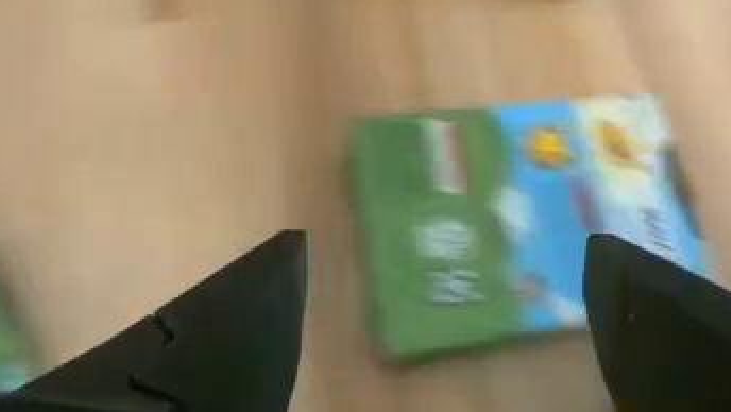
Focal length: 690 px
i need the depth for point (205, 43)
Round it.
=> It's 10 in away.
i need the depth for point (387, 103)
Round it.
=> It's 10 in away.
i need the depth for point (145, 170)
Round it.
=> It's 9 in away.
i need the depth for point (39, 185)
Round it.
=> It's 9 in away.
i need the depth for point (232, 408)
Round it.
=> It's 3 in away.
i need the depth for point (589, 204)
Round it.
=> It's 8 in away.
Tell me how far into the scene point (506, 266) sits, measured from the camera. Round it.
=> It's roughly 8 in from the lens.
